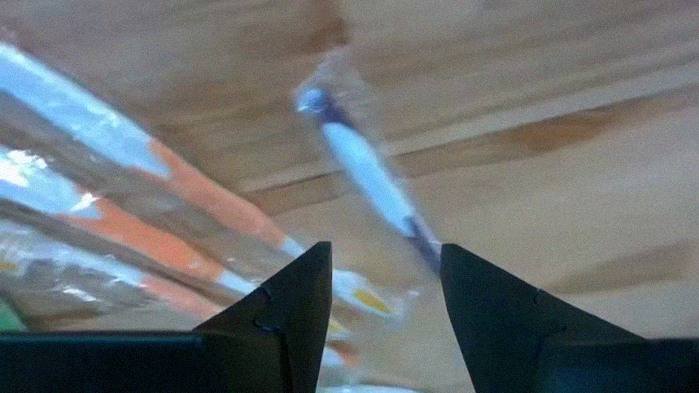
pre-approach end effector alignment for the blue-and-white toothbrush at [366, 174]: Left by 0.4 centimetres, then up by 1.7 centimetres.
